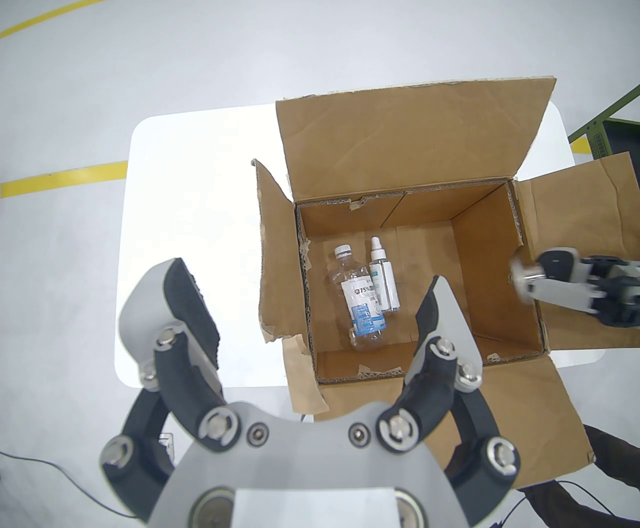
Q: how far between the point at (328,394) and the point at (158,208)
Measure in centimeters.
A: Just about 49.2 centimeters.
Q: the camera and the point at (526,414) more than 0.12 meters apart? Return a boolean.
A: True
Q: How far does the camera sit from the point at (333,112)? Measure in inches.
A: It's roughly 9.3 inches from the lens.
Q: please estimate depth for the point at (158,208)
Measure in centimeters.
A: Looks like 50.0 centimeters.
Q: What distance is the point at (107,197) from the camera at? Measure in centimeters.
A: That's 115.2 centimeters.
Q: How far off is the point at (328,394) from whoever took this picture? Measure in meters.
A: I'd estimate 0.281 meters.
